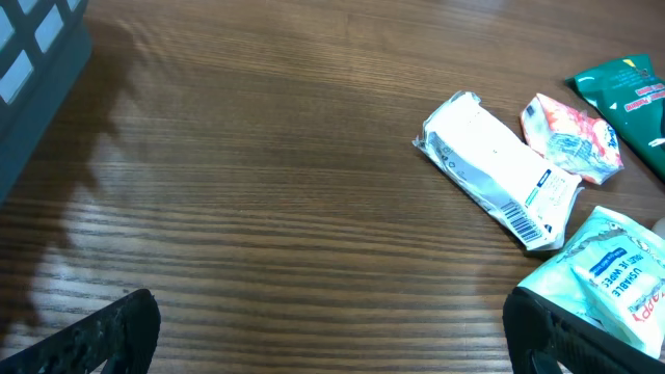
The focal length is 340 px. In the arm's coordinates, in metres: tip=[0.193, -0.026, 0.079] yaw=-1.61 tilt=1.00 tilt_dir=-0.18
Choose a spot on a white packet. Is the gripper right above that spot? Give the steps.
White packet: at (521, 187)
Spot straight below the gripper: (291, 341)
Gap right in the picture ≈ 0.152 m
Gap up in the picture ≈ 0.101 m
Picture right, in the arm's axes = (cos(yaw), sin(yaw)) = (cos(-1.61), sin(-1.61)) = (-0.039, -0.999)
Picture up, in the arm's axes = (-sin(yaw), cos(yaw)) = (0.999, -0.039)
Move = gap right · picture right + gap up · picture up = 0.152 · (-0.039, -0.999) + 0.101 · (0.999, -0.039) = (0.095, -0.156) m
Goal = tip + move = (0.193, -0.026) + (0.095, -0.156) = (0.288, -0.182) m
Length of the move = √(0.095² + (-0.156)²) = 0.183 m
Lined up (within 0.02 m)? 0.183 ≥ 0.02, so no
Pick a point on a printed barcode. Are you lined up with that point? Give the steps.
Printed barcode: at (525, 228)
Spot straight below the gripper: (291, 341)
Gap right in the picture ≈ 0.154 m
Gap up in the picture ≈ 0.074 m
Picture right, in the arm's axes = (cos(yaw), sin(yaw)) = (cos(-1.61), sin(-1.61)) = (-0.039, -0.999)
Picture up, in the arm's axes = (-sin(yaw), cos(yaw)) = (0.999, -0.039)
Move = gap right · picture right + gap up · picture up = 0.154 · (-0.039, -0.999) + 0.074 · (0.999, -0.039) = (0.068, -0.157) m
Goal = tip + move = (0.193, -0.026) + (0.068, -0.157) = (0.261, -0.183) m
Length of the move = √(0.068² + (-0.157)²) = 0.171 m
Lined up (within 0.02 m)? 0.171 ≥ 0.02, so no
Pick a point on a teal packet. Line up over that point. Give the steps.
Teal packet: at (619, 86)
Spot straight below the gripper: (291, 341)
Gap right in the picture ≈ 0.314 m
Gap up in the picture ≈ 0.240 m
Picture right, in the arm's axes = (cos(yaw), sin(yaw)) = (cos(-1.61), sin(-1.61)) = (-0.039, -0.999)
Picture up, in the arm's axes = (-sin(yaw), cos(yaw)) = (0.999, -0.039)
Move = gap right · picture right + gap up · picture up = 0.314 · (-0.039, -0.999) + 0.240 · (0.999, -0.039) = (0.228, -0.323) m
Goal = tip + move = (0.193, -0.026) + (0.228, -0.323) = (0.421, -0.349) m
Length of the move = √(0.228² + (-0.323)²) = 0.395 m
Lined up to begin with (within 0.02 m)? 0.395 ≥ 0.02, so no
